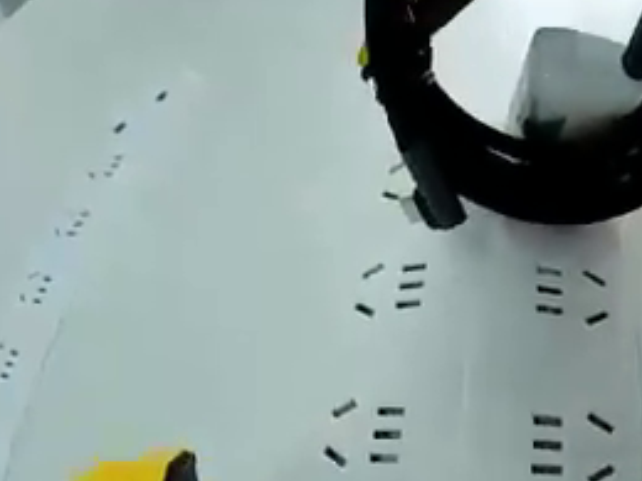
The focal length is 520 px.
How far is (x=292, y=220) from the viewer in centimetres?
22.6

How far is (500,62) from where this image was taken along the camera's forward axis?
259 mm

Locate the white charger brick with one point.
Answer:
(566, 75)

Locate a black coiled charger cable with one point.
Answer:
[514, 171]

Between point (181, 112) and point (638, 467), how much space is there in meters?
0.299

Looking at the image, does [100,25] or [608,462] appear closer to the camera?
[608,462]

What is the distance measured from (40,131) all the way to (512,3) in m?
0.361

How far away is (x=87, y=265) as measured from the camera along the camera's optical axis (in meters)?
0.250

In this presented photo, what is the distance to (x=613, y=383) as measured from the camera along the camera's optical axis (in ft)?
0.463

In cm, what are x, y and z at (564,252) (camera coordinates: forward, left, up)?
(17.5, -8.8, -0.5)

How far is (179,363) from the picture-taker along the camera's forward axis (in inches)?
7.77

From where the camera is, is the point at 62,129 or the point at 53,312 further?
the point at 62,129

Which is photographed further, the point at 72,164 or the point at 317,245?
the point at 72,164

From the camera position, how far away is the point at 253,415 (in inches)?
6.89

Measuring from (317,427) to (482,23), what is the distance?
0.251m

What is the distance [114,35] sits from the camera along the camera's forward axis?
1.468 feet

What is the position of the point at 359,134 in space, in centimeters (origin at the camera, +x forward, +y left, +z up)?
(25.0, -1.8, 5.1)

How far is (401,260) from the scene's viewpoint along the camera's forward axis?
19.5cm

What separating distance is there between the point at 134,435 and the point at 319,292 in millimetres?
93
